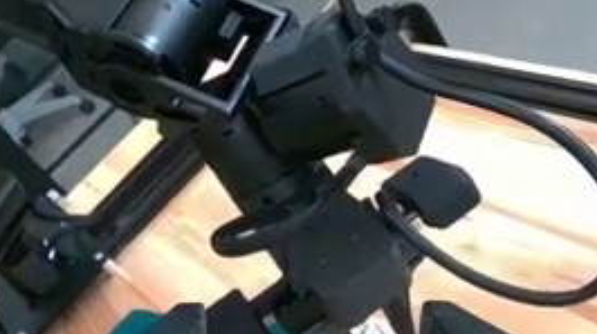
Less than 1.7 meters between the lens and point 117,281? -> Yes
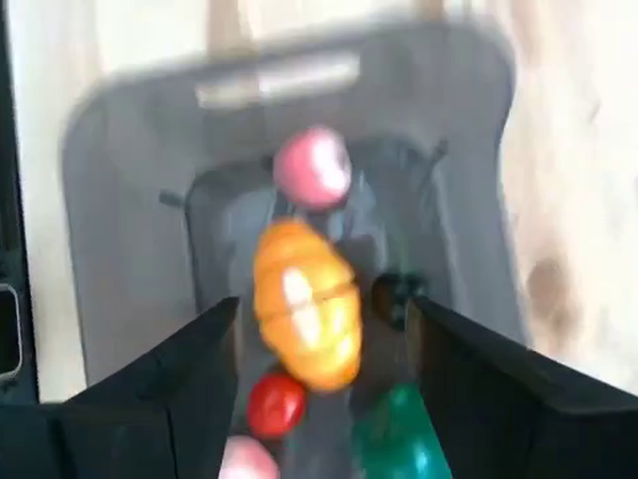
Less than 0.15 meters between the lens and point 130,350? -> No
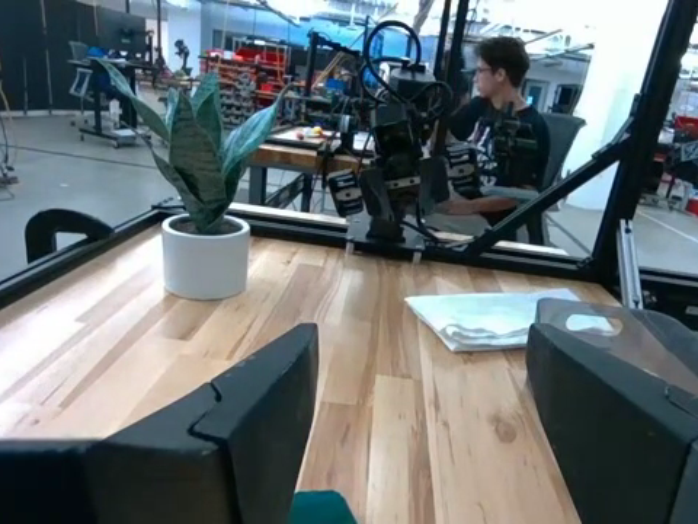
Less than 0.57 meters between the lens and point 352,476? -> Yes
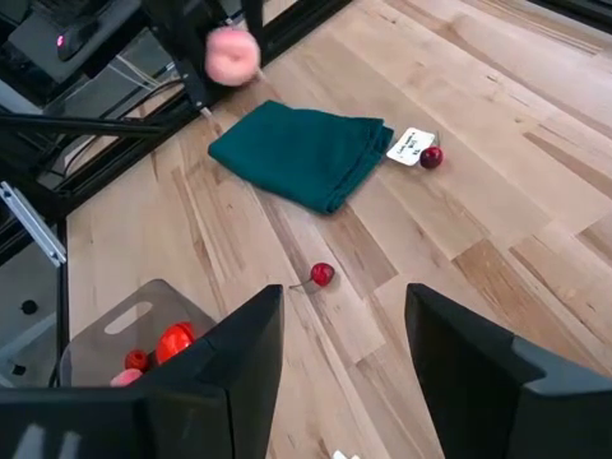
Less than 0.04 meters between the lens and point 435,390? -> No
